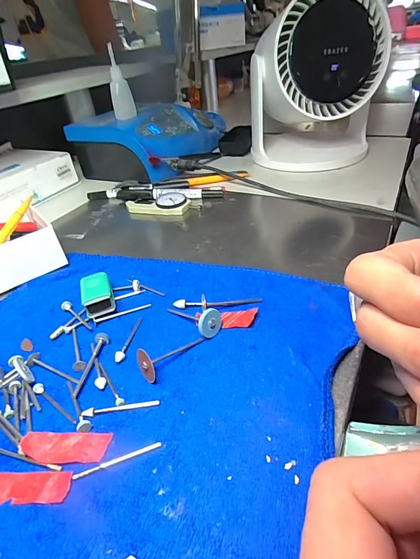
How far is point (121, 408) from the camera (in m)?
0.186
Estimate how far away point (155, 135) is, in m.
0.530
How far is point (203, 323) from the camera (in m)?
0.229
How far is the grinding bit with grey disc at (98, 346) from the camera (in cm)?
21.6
